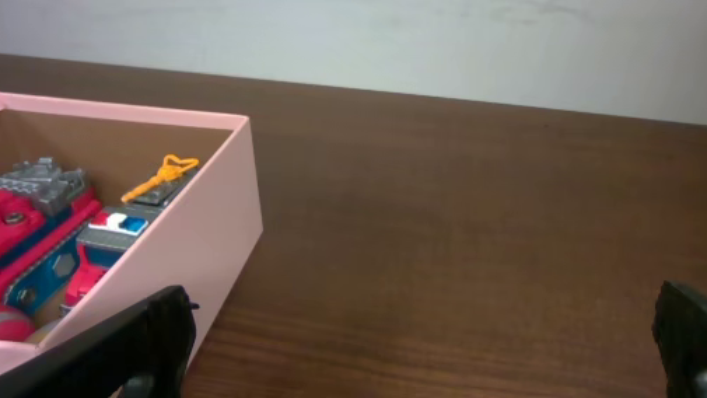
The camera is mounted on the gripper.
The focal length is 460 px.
For the fingertips to be even with the box near 112,139, the arm must advance 8.9 inches.
Centering the tool tip on the box near 112,139 calls for a sideways translation of 8.6 inches to the left.
